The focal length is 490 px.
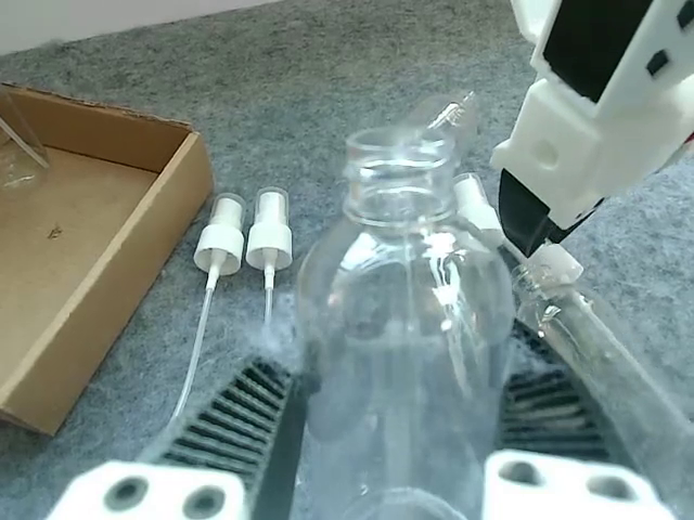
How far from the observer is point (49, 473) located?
0.648ft

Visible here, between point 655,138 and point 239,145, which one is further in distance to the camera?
point 239,145

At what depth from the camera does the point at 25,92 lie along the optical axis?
0.895ft

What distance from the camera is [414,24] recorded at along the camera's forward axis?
0.38 meters

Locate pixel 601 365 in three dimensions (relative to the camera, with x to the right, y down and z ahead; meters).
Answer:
(0.114, 0.048, 0.221)

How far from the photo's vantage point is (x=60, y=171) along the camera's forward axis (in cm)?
29.0

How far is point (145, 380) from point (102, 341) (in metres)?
0.03

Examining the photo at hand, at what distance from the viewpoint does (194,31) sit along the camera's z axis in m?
0.38

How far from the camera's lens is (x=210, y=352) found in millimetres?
227

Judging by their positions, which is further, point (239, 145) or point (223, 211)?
point (239, 145)

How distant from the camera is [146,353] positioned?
22.7 cm

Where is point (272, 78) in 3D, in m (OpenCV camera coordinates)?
(-0.052, -0.126, 0.343)

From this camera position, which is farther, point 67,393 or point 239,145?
point 239,145

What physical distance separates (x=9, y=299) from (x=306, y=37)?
264 millimetres

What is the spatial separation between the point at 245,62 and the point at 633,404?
0.32 meters

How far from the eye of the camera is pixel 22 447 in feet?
0.67

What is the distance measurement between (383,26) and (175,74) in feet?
0.52
